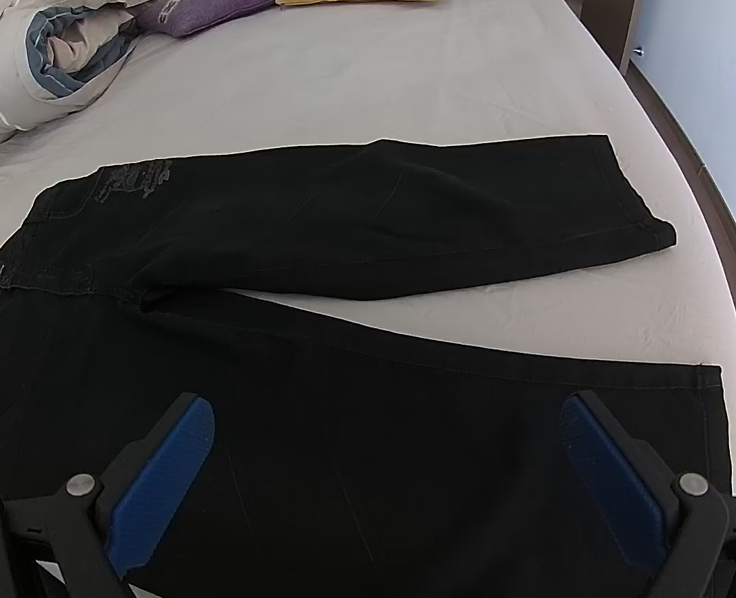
* **measured depth of the spot at pixel (92, 226) (centimetres):** 37.6
* **the spot at pixel (542, 168) depth from viewpoint (centimetres):** 35.4
* **point-to-point distance the spot at pixel (272, 411)–the spot at pixel (545, 283) (centimetres):** 20.7
* **camera-to-spot at pixel (272, 411) distance (centimetres):** 25.4
* **depth of the spot at pixel (644, 198) (centimetres):** 32.4
